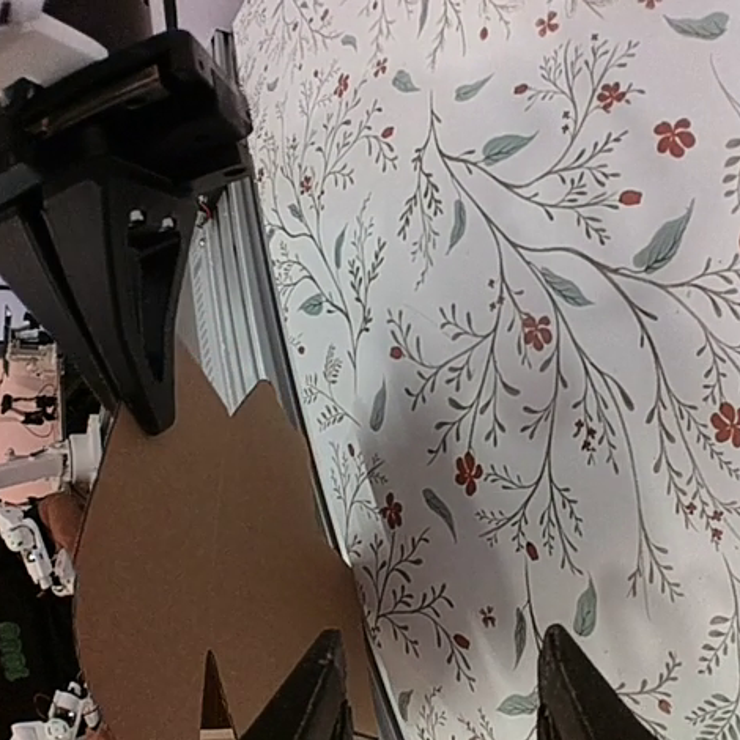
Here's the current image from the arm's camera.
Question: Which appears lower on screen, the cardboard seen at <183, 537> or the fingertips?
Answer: the fingertips

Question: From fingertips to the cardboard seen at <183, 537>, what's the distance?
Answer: 10.0 cm

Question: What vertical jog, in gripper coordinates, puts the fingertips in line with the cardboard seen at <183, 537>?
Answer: down: 2.3 cm

